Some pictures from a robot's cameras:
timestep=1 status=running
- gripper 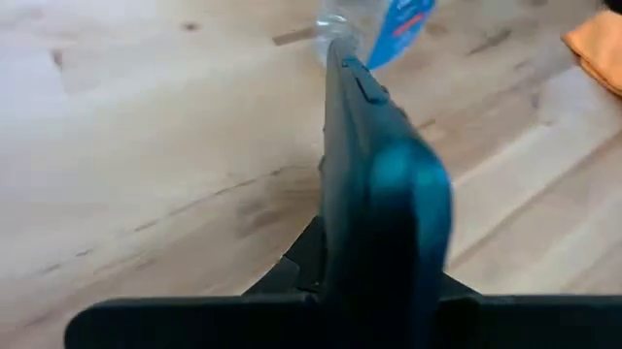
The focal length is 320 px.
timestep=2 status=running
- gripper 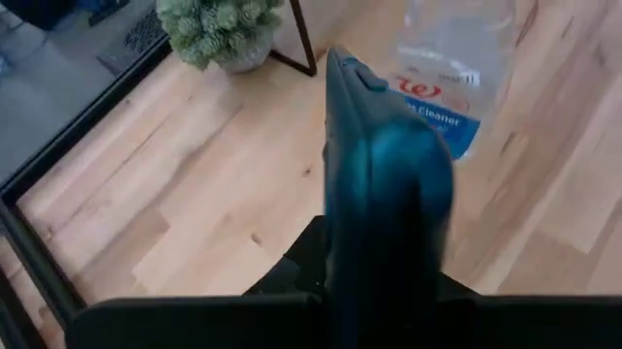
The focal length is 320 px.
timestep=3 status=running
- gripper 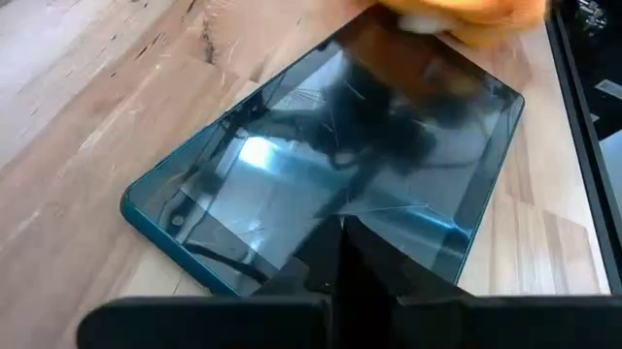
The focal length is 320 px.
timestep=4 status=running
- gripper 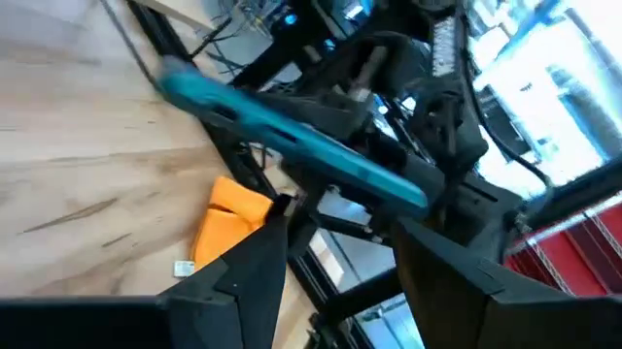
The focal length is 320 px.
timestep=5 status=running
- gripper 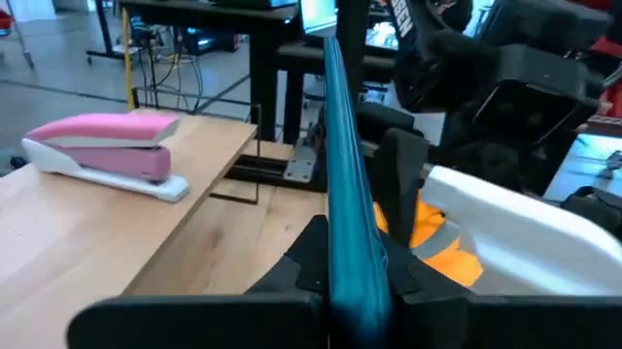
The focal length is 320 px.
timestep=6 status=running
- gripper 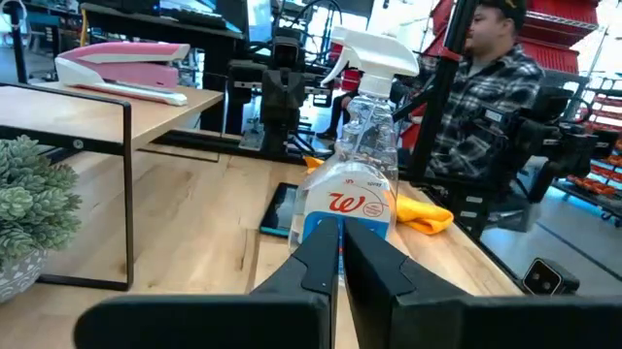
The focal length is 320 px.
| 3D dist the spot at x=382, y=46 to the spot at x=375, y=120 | 7.2cm |
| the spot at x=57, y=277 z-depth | 30.5cm |
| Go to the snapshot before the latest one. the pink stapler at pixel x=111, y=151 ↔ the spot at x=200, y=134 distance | 16.1cm |
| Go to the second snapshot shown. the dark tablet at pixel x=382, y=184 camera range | 4.7cm |
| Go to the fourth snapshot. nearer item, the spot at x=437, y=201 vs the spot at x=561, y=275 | the spot at x=437, y=201 |
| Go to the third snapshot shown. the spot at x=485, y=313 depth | 3.5cm |
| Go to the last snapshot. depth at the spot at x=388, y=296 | 6.1cm |
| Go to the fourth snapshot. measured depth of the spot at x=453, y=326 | 7.0cm |
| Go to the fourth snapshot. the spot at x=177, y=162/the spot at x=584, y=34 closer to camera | the spot at x=177, y=162 |
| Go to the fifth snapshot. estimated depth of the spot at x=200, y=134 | 46.3cm |
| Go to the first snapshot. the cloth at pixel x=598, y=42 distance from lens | 39.2cm |
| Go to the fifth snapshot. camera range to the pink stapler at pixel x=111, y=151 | 31.0cm |
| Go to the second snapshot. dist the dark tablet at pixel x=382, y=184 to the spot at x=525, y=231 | 31.4cm |
